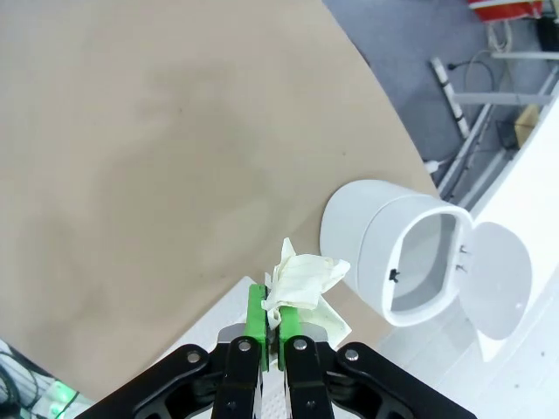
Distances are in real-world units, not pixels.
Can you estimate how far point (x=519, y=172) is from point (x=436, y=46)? Around 122.8 cm
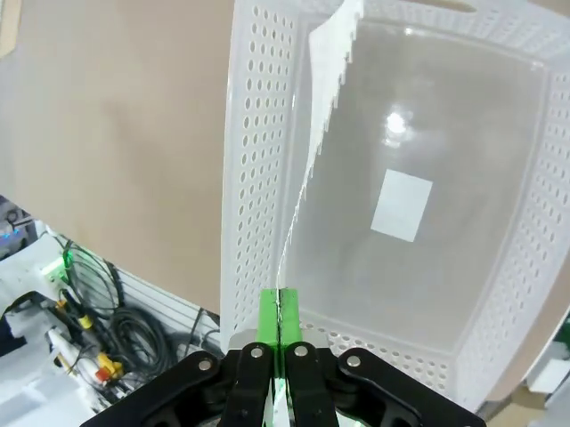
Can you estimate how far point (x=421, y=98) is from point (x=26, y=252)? Around 94.4 cm
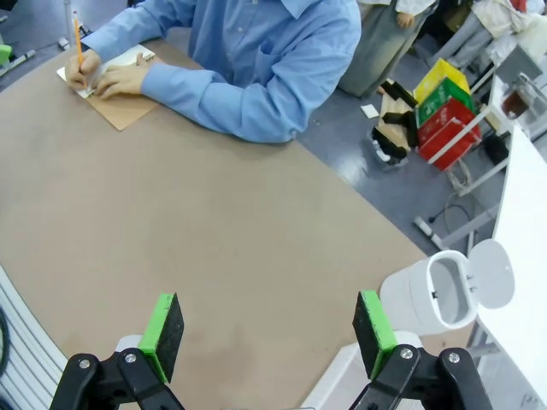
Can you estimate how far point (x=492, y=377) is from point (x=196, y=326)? Around 160.7 cm
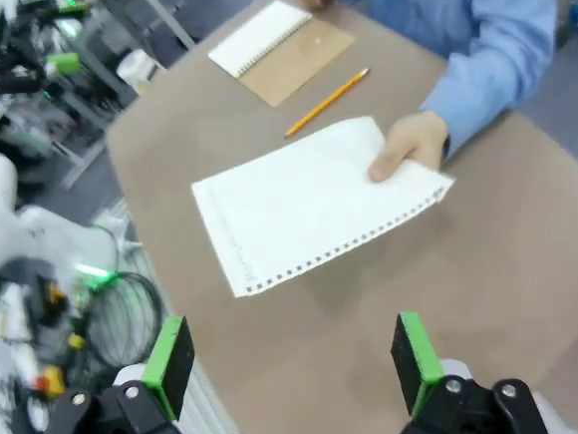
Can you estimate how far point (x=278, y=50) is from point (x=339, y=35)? Around 12.5 cm
